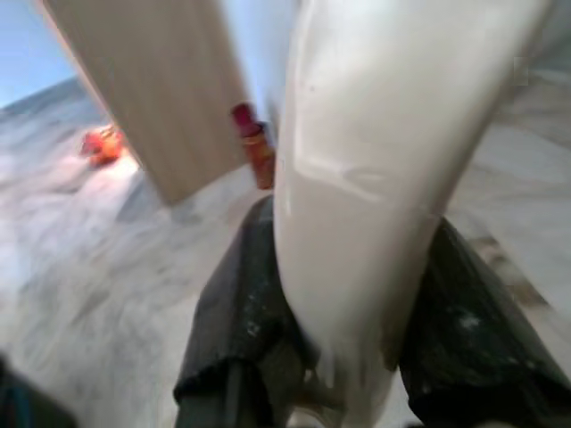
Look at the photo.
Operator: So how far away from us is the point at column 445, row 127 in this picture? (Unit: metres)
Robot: About 0.066 metres.
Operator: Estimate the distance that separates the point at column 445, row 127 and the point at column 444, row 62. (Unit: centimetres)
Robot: roughly 1.1 centimetres
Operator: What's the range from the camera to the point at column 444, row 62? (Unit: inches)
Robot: About 2.4 inches from the camera.
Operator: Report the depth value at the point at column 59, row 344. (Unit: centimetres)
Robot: The camera is 98.7 centimetres from the point at column 59, row 344.
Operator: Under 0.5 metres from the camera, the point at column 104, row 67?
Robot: no
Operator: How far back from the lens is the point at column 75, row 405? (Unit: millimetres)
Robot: Somewhere near 864 millimetres.
